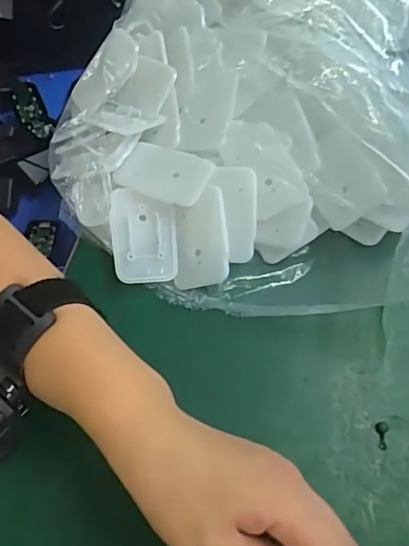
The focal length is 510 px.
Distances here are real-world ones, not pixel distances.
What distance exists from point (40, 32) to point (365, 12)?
1.566ft

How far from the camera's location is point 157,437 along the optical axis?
0.773 ft

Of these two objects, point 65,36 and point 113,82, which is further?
point 65,36

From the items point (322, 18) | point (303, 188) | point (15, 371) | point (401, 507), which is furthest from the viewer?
point (322, 18)

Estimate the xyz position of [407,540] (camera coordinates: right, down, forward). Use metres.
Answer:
(0.107, 0.141, 0.290)

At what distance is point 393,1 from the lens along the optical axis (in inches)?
16.36

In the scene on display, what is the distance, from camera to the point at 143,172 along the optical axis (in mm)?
366

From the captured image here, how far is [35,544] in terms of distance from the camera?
0.290m

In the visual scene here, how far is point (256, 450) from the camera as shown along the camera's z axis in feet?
0.844

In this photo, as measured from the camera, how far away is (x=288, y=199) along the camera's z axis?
0.352 metres

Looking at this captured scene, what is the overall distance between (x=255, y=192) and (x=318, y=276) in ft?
0.233

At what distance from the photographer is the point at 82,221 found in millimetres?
365

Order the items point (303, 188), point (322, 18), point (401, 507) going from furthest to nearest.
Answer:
point (322, 18), point (303, 188), point (401, 507)

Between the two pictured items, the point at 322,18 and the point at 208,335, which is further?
the point at 322,18

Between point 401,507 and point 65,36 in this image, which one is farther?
point 65,36

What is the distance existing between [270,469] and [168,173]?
0.206m

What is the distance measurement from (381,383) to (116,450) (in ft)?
0.571

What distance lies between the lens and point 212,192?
34.7 centimetres

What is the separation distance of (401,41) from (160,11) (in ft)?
0.650

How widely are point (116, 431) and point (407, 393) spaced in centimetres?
18.5

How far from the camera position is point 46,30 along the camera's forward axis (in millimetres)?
684

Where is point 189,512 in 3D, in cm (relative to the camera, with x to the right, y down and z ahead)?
(-0.7, 9.9, 22.1)

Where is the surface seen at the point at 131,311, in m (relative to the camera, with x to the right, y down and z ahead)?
(-0.048, 0.025, 0.338)
